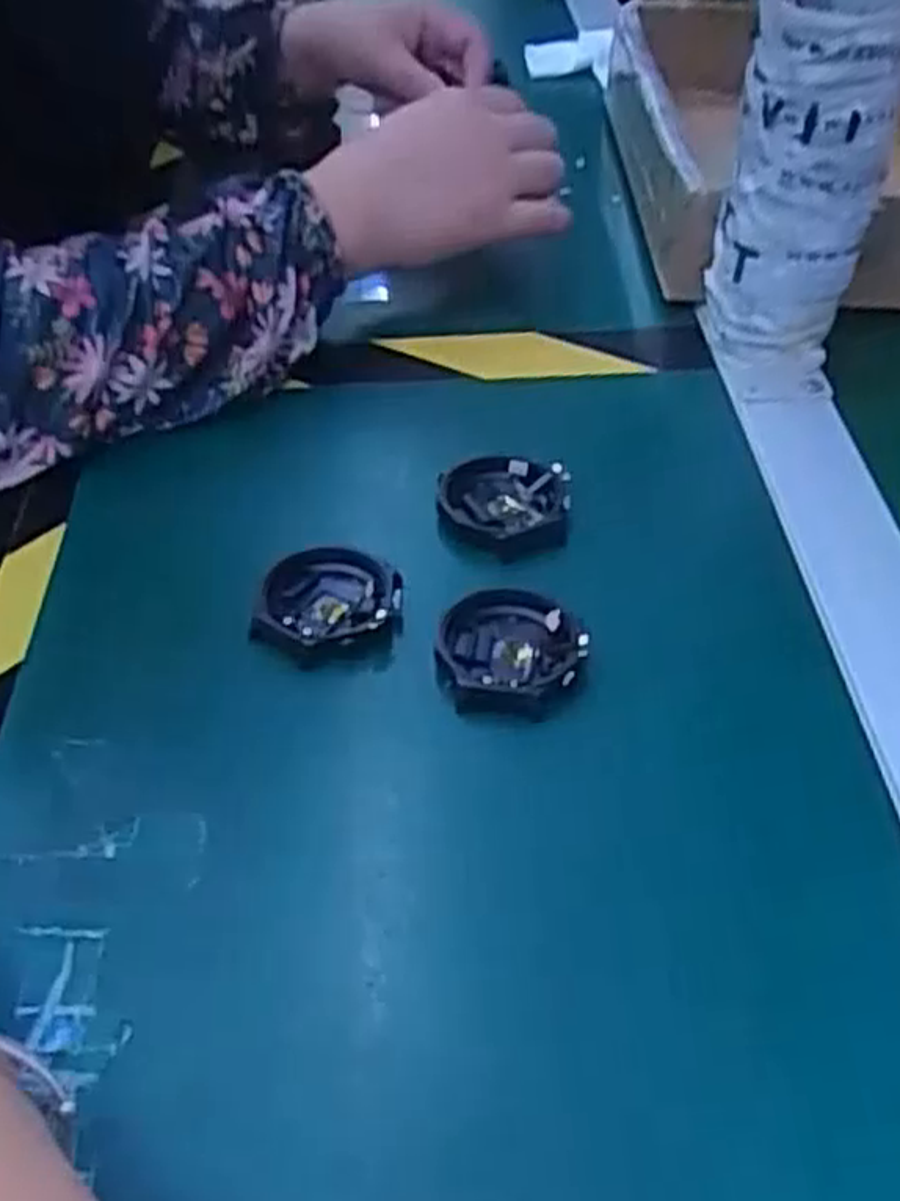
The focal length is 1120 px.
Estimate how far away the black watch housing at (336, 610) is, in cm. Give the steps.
Edges: (255, 603), (402, 602)
Actual size ≈ 5.4 cm
Apparent size = sqrt((402 - 255)^2 + (603 - 602)^2) = 147 px
Distance from the camera = focal length * actual size / apparent size = 1120 * 5.4 / 147 = 41.1 cm
